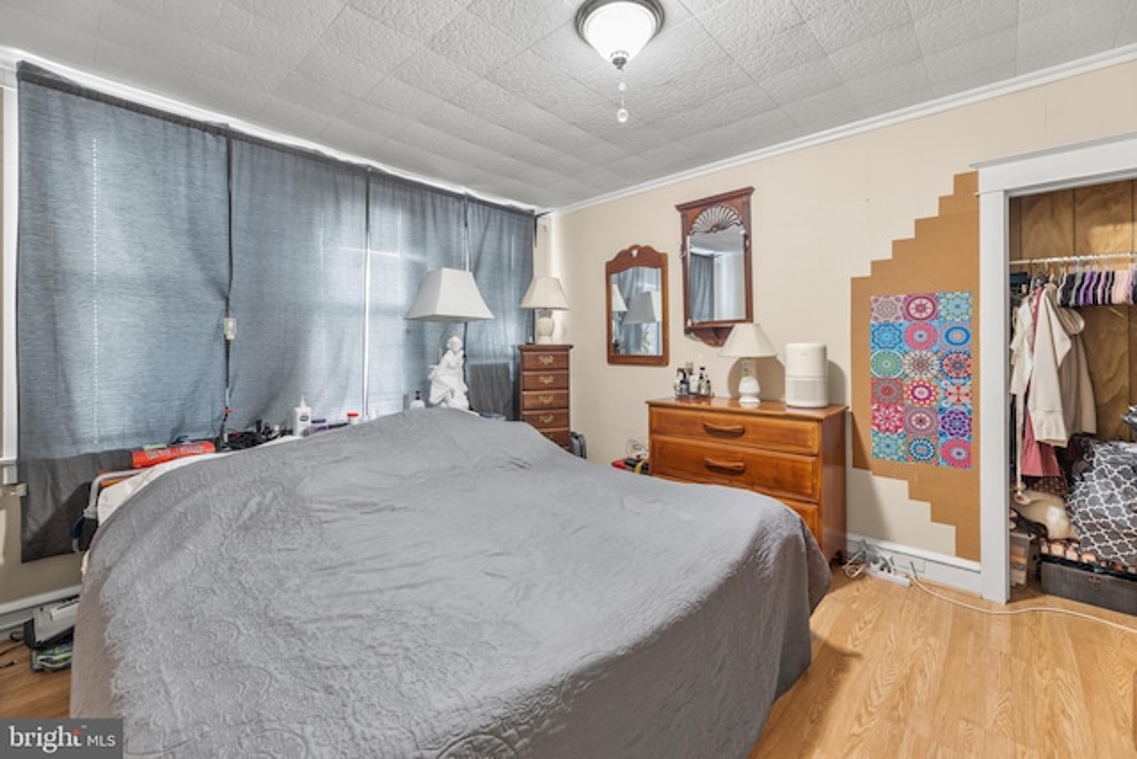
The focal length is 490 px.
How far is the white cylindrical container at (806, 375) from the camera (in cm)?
268.0
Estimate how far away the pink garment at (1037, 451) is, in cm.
241.6
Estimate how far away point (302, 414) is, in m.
2.523
